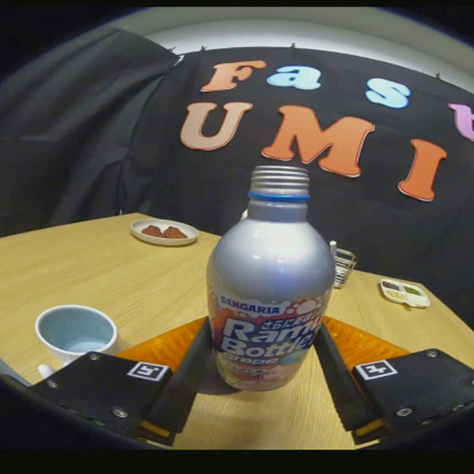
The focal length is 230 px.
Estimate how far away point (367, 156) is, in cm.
69.7
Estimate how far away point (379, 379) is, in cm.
6.3
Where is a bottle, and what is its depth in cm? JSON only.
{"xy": [271, 286], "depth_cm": 9.6}
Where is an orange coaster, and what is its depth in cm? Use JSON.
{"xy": [367, 344], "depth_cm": 10.2}
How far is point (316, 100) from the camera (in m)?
0.72
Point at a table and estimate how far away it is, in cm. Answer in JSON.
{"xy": [91, 265], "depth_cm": 38.3}
